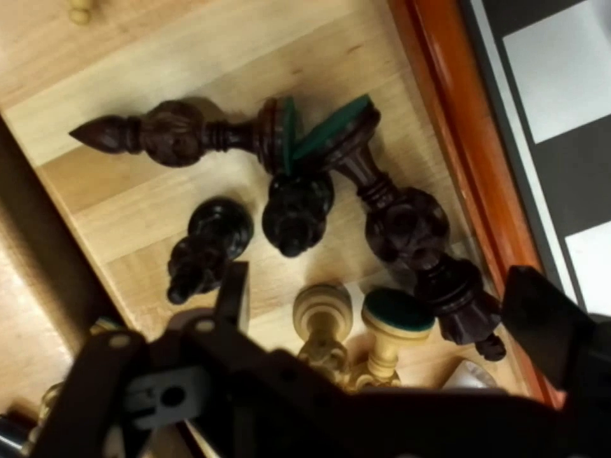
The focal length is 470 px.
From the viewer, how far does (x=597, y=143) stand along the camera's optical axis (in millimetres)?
170

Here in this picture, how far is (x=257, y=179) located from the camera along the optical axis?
0.202 meters

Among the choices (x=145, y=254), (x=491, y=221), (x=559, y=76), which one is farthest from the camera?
(x=145, y=254)

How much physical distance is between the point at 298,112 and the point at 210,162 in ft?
0.145

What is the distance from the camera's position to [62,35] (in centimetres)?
18.8

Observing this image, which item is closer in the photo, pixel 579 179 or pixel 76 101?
pixel 579 179

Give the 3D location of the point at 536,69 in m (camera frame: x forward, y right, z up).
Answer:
(0.164, 0.080, 0.055)

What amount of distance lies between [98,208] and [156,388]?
12.8 centimetres

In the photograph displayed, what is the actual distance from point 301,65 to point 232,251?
0.081 metres

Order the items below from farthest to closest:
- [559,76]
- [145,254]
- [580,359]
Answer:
[145,254]
[559,76]
[580,359]

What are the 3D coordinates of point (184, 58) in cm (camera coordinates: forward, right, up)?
(18.9, -4.9, 6.9)

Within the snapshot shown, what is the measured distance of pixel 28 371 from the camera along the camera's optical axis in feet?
0.788

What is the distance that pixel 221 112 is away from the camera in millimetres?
194

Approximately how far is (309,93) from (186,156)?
5.6 cm

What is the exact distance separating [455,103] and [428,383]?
0.129 metres

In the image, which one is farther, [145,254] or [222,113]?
[145,254]

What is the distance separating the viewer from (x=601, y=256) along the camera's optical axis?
182mm

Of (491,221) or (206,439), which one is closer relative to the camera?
(206,439)

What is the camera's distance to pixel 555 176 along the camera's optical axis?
0.570 feet

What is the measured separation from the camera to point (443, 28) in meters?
0.164

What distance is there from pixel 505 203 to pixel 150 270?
0.157 metres

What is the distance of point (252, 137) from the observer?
173mm

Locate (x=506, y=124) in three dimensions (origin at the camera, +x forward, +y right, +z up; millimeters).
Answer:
(169, 72, 38)
